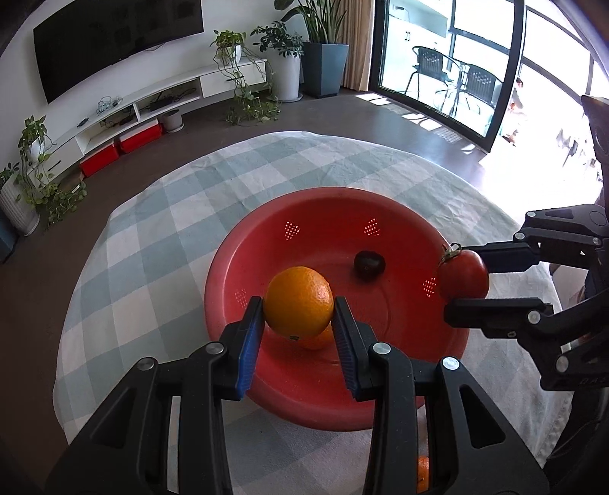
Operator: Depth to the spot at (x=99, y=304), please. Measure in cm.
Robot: 21.1
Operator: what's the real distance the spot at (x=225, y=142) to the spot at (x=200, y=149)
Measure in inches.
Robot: 6.9
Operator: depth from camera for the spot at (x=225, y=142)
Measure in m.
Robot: 1.406
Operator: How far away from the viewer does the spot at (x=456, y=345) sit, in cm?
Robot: 13.3
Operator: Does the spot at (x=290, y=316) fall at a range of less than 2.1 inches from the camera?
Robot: no
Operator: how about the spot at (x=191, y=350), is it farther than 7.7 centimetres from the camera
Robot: yes
